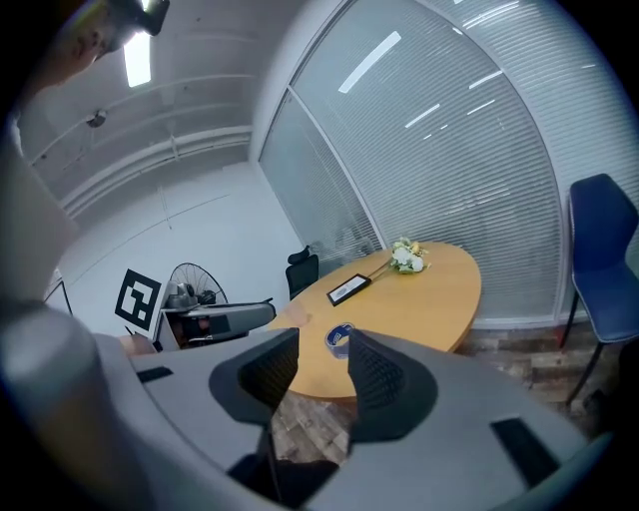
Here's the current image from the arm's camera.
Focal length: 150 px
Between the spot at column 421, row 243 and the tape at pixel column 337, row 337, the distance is 727 mm.
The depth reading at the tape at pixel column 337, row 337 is 377 mm.
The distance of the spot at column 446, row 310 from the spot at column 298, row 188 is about 1554 mm.
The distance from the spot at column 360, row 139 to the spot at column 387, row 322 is 1015 mm.
